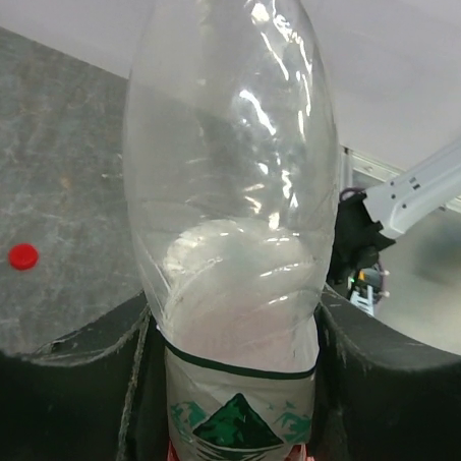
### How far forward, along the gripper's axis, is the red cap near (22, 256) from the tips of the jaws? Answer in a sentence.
In the pointing direction, the distance still to close between the jaws and the red cap near (22, 256) is 18.9 cm.

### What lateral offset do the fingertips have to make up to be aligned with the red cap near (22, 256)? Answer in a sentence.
Measured left/right from the fingertips, the red cap near (22, 256) sits 26.3 cm left.

